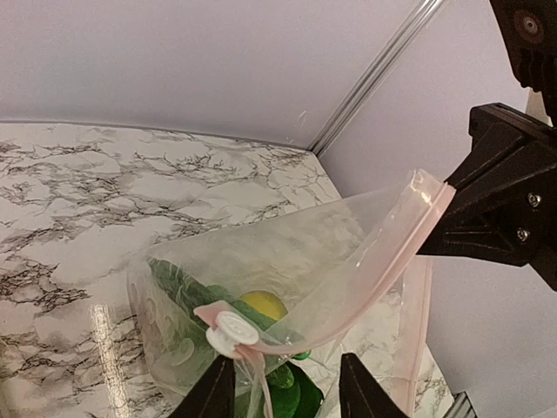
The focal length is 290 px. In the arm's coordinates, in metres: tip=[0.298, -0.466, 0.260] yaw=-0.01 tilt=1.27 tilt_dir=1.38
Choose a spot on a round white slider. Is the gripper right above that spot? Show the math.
Round white slider: at (231, 331)
Where the gripper would land: (166, 411)
Error right in the picture ~ -0.021 m (as if seen from straight overhead; perspective puts the point's pixel right of the landing spot)
Error up in the picture ~ 0.010 m
Picture right, in the arm's axes = (cos(yaw), sin(yaw)) = (cos(-0.01), sin(-0.01)) = (1.000, -0.010)
Picture up, in the arm's axes = (-sin(yaw), cos(yaw)) = (0.010, 1.000)
Move = error right * picture right + error up * picture up = -0.021 * (1.000, -0.010) + 0.010 * (0.010, 1.000) = (-0.021, 0.010) m
Target = tip + move = (0.298, -0.466) + (-0.021, 0.010) = (0.277, -0.456) m
Distance to move = sqrt((-0.021)**2 + 0.010**2) = 0.023 m
Lined up (within 0.02 m)? 0.023 >= 0.02, so no
